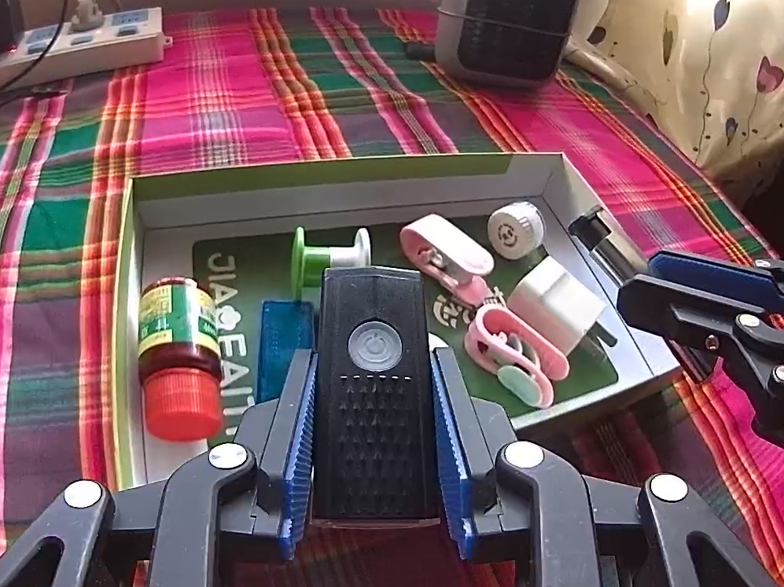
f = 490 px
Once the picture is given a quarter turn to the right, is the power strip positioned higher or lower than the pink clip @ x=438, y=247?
higher
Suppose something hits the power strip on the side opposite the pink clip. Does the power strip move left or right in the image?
right
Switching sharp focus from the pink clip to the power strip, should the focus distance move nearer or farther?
farther
